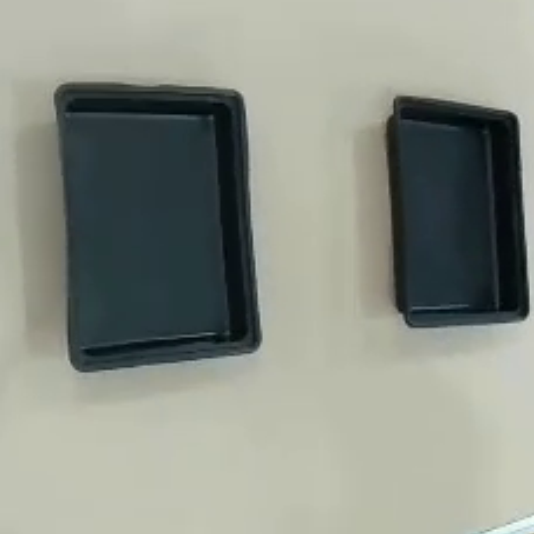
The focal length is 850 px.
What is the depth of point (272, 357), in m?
0.641
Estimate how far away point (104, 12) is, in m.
0.551
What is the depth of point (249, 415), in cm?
63.2
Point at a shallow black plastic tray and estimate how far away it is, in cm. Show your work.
Location: (160, 277)
Endpoints: (151, 88), (165, 361)
Size in the image = √((165 - 151)² + (361 - 88)²) = 273 px
Actual size ≈ 19.0 cm
Distance = focal length × actual size / size in the image = 850 × 19.0 / 273 = 59.2 cm
